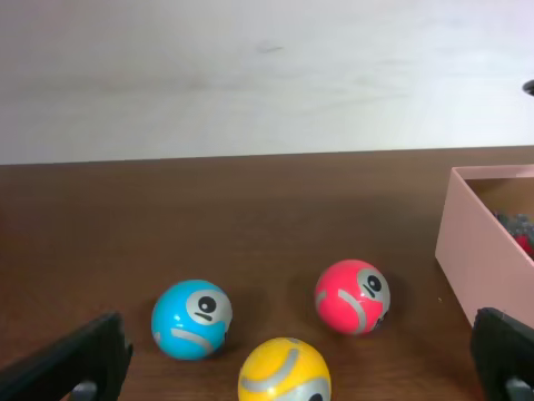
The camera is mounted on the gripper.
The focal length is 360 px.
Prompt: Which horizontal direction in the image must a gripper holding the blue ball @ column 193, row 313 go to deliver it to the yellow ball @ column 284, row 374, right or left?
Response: Right

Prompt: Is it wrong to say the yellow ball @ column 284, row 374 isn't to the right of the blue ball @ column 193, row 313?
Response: Yes

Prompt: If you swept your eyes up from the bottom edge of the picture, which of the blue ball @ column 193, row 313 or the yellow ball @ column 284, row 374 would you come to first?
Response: The yellow ball

